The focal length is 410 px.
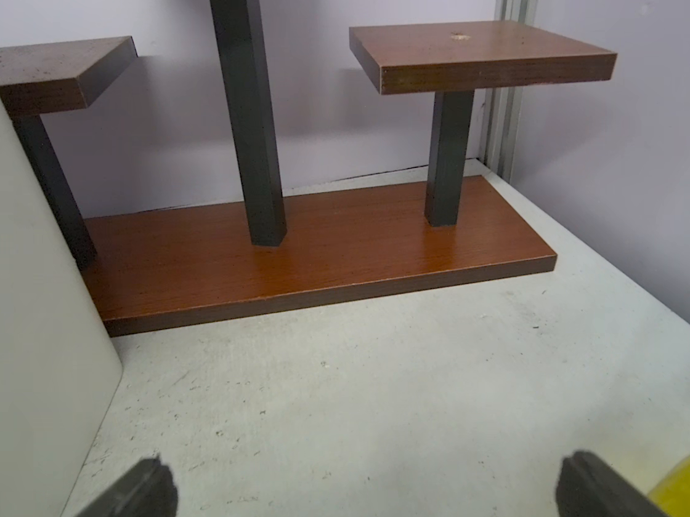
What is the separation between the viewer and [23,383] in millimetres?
194

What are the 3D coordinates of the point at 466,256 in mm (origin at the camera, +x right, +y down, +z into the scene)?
(102, -2, 343)

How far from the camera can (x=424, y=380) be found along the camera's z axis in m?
0.266

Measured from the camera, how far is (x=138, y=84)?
0.379 m

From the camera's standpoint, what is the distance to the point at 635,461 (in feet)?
0.717

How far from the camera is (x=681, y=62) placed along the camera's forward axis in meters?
0.283

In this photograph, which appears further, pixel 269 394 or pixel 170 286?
pixel 170 286

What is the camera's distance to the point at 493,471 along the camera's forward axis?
0.718 ft

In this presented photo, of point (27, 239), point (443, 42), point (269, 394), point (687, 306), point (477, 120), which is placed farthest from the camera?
point (477, 120)

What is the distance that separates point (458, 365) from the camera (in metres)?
0.274

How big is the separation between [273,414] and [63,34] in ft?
1.118

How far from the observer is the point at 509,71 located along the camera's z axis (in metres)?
0.247

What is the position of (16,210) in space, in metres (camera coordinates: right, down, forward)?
(-0.151, -0.021, 0.197)

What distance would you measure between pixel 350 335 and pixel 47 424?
0.576 feet

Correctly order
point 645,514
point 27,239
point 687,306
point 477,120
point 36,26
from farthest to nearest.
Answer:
1. point 477,120
2. point 36,26
3. point 687,306
4. point 27,239
5. point 645,514

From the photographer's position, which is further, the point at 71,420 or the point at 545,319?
the point at 545,319

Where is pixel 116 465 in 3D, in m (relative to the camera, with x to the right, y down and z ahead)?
(-0.123, 0.104, 0.233)

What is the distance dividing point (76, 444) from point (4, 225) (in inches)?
4.44

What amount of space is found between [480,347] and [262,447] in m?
0.153

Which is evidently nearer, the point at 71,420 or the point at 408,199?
the point at 71,420

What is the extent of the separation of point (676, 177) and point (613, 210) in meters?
0.063

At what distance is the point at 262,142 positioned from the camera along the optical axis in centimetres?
30.9

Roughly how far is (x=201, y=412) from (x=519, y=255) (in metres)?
0.264
